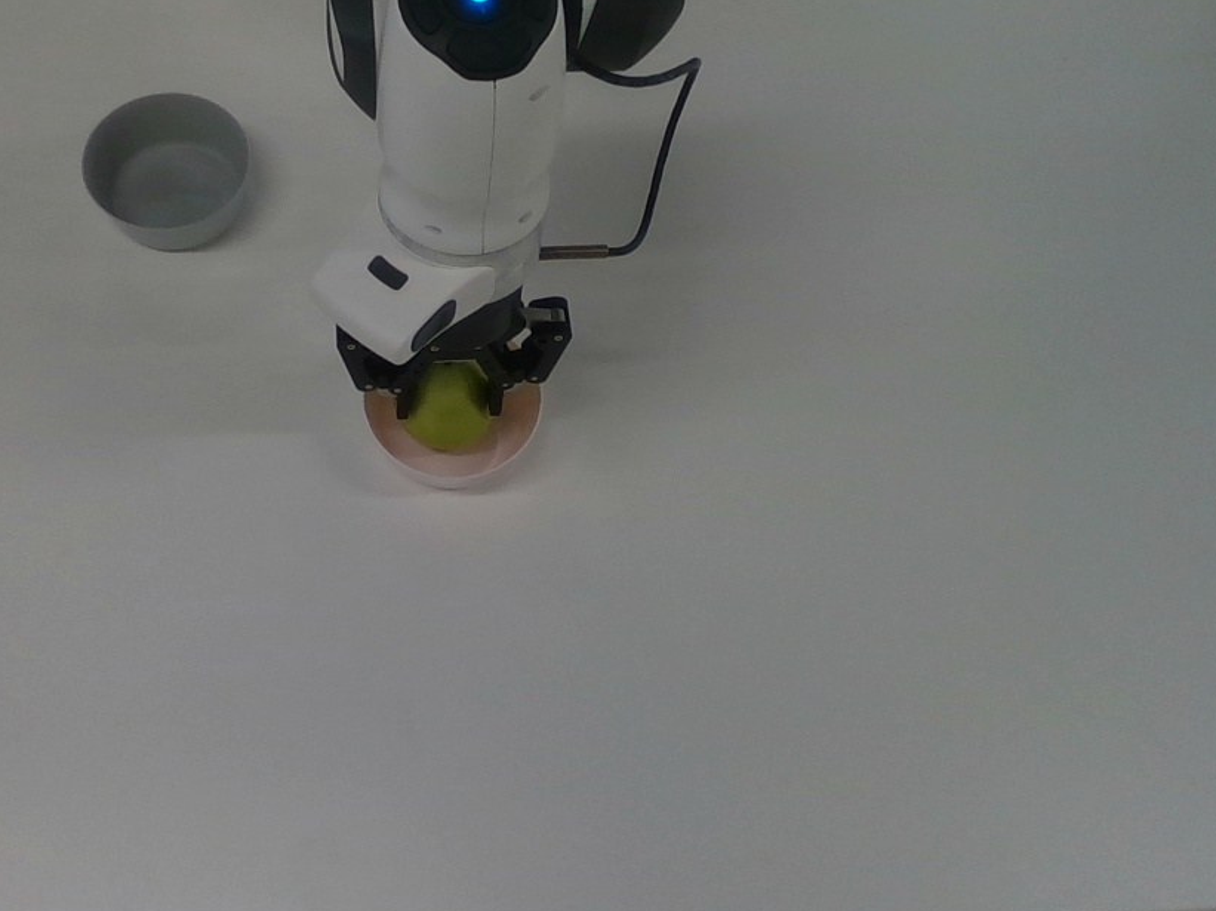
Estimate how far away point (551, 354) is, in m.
0.80
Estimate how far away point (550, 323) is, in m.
0.78
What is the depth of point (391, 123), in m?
0.59
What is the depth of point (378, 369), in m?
0.82
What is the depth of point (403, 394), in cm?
83.2
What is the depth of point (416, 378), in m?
0.80
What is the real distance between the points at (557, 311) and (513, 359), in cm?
5.5
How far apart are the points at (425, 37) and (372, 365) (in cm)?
29.9
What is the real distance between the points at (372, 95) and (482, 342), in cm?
16.2
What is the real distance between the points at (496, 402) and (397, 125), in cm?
29.3
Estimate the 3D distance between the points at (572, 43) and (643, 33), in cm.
3.6
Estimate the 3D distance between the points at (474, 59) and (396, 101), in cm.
4.7
